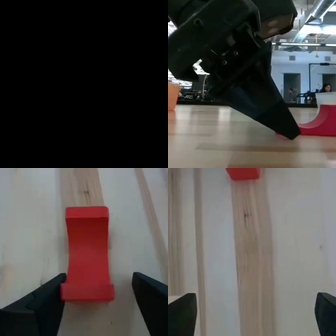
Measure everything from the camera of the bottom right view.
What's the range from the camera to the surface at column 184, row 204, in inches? Its depth is about 10.3 in.
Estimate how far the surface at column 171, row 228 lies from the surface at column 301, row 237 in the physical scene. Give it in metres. I get 0.145 m.
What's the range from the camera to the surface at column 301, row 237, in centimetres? 23.0 cm, roughly.
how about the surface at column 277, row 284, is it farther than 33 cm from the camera no
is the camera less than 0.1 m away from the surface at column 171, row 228 no
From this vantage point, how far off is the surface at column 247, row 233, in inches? The camera is 9.5 in from the surface at column 247, row 233.
